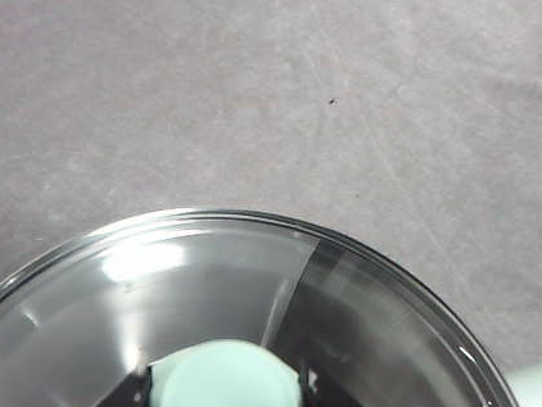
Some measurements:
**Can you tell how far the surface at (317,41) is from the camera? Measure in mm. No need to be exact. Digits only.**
483

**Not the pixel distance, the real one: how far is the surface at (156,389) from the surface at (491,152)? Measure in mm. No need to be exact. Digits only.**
369

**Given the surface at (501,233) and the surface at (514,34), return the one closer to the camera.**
surface at (501,233)

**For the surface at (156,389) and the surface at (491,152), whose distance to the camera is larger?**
surface at (491,152)

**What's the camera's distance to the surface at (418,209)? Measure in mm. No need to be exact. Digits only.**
387

